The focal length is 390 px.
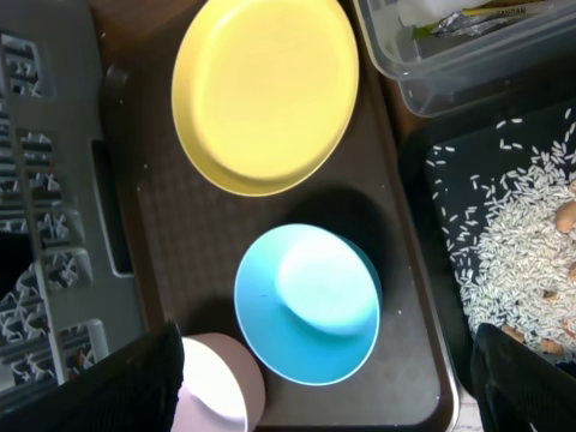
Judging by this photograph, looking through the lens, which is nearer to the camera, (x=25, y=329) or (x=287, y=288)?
(x=287, y=288)

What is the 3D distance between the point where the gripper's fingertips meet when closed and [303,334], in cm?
24.5

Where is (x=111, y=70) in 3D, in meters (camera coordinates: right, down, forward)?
(-0.188, -0.156, 0.431)

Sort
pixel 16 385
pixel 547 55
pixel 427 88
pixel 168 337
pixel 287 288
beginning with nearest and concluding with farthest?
pixel 168 337
pixel 547 55
pixel 427 88
pixel 287 288
pixel 16 385

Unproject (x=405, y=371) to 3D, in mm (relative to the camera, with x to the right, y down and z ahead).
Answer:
(91, 121, 296)

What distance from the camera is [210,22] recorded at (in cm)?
35.7

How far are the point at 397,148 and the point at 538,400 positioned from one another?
0.804 ft

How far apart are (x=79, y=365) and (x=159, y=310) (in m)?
0.085

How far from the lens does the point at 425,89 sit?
0.271m

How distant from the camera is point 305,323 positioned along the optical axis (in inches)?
13.19

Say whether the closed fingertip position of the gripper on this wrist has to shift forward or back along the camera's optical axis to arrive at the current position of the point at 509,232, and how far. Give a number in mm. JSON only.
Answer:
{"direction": "forward", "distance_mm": 158}

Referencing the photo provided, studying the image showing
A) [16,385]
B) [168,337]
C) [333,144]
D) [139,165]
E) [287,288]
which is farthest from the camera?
[16,385]

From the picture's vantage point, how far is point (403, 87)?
0.279 m

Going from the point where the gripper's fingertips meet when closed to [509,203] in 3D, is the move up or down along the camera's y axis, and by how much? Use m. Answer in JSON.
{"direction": "up", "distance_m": 0.043}

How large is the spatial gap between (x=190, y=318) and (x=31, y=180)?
194 mm

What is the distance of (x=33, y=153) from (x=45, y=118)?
0.127 feet

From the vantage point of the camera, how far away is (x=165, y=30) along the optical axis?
40.1 centimetres

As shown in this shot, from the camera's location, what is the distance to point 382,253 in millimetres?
300

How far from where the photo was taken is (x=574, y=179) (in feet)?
0.761

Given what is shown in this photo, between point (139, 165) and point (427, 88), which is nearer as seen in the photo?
point (427, 88)

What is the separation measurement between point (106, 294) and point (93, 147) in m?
0.154

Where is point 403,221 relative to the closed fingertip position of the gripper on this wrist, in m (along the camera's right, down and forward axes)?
(0.080, -0.030, 0.196)

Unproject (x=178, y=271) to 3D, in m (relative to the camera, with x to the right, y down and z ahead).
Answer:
(-0.111, 0.057, 0.411)

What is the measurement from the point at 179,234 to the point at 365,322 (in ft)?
0.689

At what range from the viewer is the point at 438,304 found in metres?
0.268

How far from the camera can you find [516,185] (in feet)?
0.818
